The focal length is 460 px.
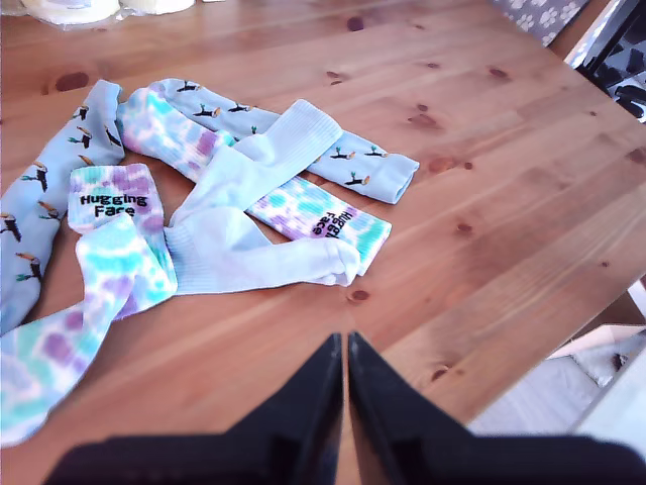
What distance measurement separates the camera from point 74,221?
0.385m

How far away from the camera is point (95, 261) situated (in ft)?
1.090

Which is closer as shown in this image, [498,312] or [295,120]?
[498,312]

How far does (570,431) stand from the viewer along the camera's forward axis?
0.389 metres

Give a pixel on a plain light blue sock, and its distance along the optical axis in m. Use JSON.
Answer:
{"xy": [224, 234], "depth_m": 0.390}

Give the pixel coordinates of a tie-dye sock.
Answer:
(318, 218)

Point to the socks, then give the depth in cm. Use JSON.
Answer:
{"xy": [201, 192], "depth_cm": 41.8}

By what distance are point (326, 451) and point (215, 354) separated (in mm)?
290

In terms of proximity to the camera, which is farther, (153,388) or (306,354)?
(306,354)

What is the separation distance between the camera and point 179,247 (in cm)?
39.6

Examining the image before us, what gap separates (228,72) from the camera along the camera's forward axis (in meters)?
0.576

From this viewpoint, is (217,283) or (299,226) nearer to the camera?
(217,283)

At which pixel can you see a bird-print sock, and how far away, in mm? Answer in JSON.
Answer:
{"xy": [358, 167], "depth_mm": 516}

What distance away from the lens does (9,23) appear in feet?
1.783

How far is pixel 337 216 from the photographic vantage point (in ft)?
1.528

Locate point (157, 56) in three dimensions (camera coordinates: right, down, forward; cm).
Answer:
(-21.2, -23.6, 56.5)

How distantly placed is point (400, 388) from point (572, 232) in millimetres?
519

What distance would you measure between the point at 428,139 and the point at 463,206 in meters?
0.109

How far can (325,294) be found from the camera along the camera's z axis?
16.65 inches

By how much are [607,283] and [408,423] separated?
51.1 centimetres

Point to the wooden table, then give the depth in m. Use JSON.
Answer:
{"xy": [483, 201], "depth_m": 0.537}

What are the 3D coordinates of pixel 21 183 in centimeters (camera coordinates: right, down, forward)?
(-26.6, -5.6, 39.5)
